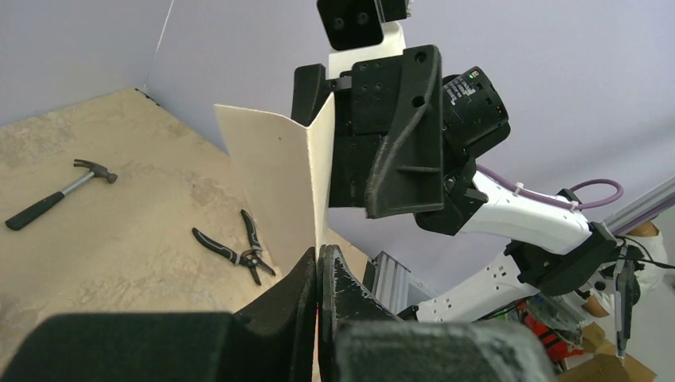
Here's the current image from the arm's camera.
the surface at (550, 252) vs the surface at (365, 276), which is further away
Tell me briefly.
Farther: the surface at (365, 276)
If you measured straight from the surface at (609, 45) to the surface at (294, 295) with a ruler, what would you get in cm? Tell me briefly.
Roughly 74.4 centimeters in a straight line.
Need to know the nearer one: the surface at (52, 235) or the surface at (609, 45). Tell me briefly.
That would be the surface at (52, 235).
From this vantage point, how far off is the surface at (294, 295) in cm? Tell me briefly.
It's about 9.2 centimeters away.
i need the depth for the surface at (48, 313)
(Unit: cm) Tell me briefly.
Around 42.6 centimeters.
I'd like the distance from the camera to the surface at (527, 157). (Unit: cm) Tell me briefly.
About 71.5 centimeters.
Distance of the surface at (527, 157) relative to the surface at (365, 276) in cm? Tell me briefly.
About 45.1 centimeters apart.
